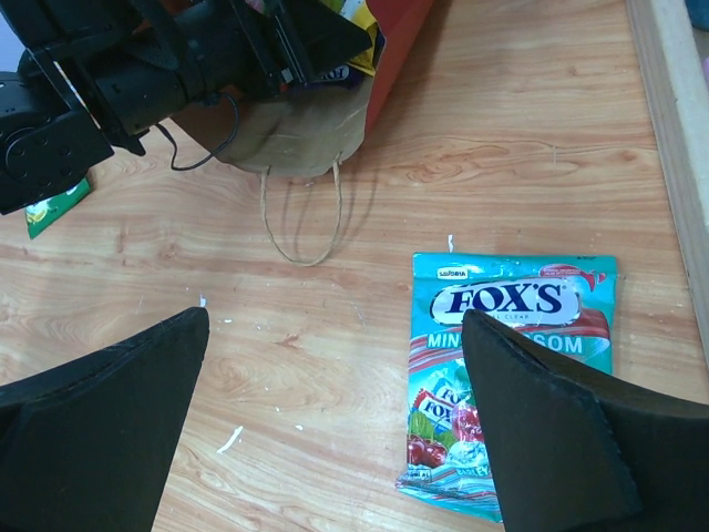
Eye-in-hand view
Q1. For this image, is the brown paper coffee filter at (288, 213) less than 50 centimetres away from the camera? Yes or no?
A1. No brown paper coffee filter in this image.

